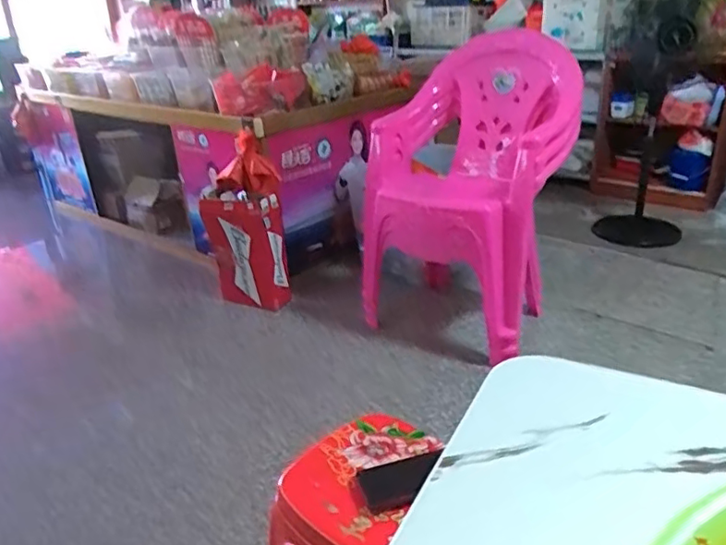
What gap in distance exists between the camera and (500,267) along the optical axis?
5.392 feet

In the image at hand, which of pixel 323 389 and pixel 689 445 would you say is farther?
pixel 323 389

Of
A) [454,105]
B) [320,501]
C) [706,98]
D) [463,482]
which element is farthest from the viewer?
[706,98]

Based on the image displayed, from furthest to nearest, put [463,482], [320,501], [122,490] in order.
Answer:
[122,490] > [320,501] > [463,482]

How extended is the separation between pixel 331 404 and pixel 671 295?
42.07 inches

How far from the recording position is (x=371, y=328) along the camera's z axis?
6.690ft

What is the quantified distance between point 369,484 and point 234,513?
0.60 meters

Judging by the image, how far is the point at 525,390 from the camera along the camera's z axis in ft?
2.02

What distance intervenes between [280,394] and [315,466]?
30.93 inches

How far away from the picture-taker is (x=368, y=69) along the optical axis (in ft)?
7.70

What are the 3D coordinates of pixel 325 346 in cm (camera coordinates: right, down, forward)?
(-11.1, 22.0, 176.5)

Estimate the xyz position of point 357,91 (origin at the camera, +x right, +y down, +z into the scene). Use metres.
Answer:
(-0.019, -0.688, 2.271)

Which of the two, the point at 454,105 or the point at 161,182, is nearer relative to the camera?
the point at 454,105

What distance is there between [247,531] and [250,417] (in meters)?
0.43

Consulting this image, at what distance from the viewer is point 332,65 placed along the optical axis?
213.8 centimetres

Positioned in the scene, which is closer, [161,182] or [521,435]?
[521,435]

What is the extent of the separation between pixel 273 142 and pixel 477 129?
72.2 cm

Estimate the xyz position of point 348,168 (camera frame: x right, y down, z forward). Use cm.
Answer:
(-5.5, -40.0, 229.6)

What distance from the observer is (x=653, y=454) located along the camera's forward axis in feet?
1.76

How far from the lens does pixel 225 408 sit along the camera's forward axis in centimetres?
170.4

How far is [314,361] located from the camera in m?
1.74

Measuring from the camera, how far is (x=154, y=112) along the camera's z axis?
2489mm

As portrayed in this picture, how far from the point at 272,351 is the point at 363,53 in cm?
128.0
